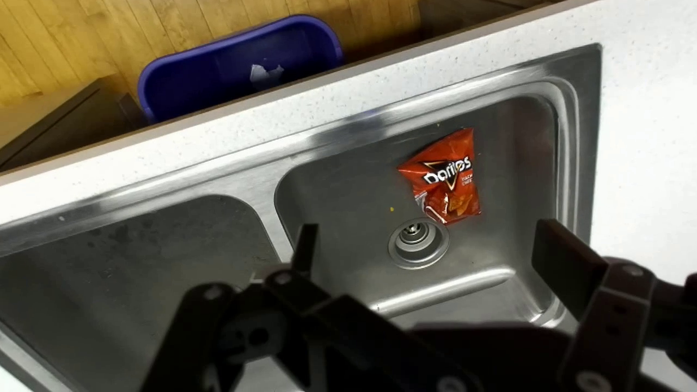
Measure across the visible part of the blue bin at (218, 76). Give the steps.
True size ≈ 38.2 cm
Edges: (137, 96), (335, 34)
Size in the image = sqrt((335 - 137)^2 + (96 - 34)^2) = 207 px
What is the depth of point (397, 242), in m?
0.72
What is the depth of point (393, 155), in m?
0.61
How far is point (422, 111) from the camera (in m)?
0.44
